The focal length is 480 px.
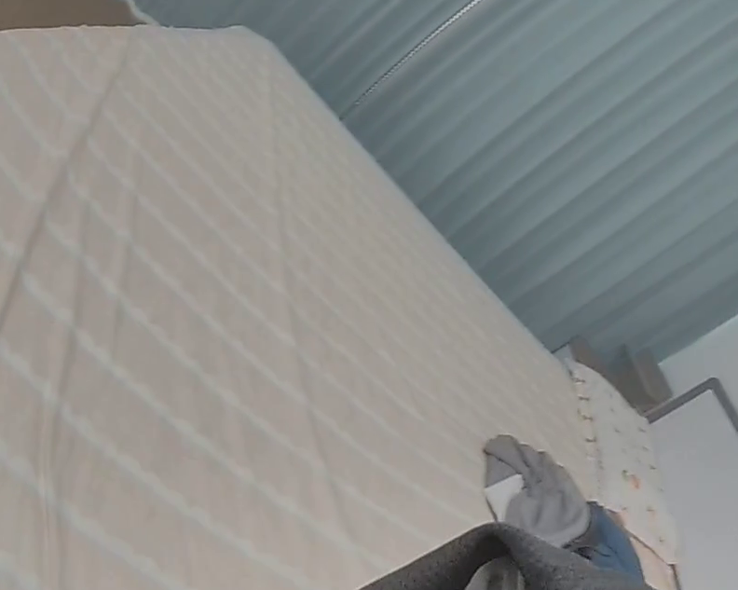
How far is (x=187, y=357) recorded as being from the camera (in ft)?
1.95

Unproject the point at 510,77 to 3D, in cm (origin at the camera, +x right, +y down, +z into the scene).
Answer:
(45.1, -76.3, 155.4)

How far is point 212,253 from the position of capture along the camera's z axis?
0.73 meters

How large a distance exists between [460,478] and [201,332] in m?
0.50

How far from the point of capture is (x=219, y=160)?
0.88 meters

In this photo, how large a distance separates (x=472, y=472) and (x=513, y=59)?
1.36 metres

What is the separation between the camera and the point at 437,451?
2.714ft

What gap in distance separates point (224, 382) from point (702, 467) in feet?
5.21

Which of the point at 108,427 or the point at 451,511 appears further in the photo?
the point at 451,511

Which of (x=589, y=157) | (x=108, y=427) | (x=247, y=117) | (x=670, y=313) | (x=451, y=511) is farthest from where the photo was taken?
(x=670, y=313)

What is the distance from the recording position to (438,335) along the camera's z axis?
3.646ft

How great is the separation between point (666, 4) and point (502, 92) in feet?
2.17

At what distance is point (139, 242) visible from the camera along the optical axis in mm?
640

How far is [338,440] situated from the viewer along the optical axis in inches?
26.90

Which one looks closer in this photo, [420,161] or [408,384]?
[408,384]

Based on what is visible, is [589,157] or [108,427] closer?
[108,427]

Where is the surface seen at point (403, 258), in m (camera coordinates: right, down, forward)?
(0.082, -0.091, 1.215)

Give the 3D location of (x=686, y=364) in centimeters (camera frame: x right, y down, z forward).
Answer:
(136.2, 30.6, 178.0)

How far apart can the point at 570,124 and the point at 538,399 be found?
98.4cm

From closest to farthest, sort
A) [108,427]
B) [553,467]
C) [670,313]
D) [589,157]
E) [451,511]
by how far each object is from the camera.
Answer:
[108,427] → [451,511] → [553,467] → [589,157] → [670,313]

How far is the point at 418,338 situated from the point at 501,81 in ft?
3.44

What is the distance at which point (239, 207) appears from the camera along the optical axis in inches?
33.27

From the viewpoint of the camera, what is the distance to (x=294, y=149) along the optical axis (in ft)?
3.72
